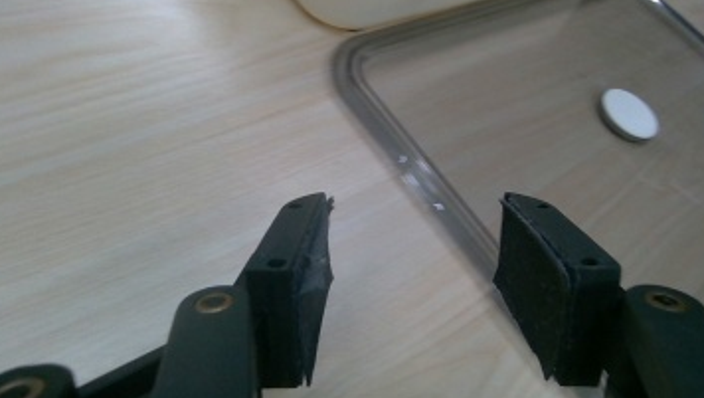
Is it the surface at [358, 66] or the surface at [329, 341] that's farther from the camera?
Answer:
The surface at [358, 66].
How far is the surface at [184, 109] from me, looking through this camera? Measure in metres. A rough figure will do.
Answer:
0.17m.
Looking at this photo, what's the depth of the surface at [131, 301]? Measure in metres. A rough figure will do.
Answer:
0.13m.
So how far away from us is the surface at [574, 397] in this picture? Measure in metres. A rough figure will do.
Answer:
0.15m.
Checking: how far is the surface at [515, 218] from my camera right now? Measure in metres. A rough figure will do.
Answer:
0.09m.
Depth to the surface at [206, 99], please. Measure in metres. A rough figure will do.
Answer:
0.17m.
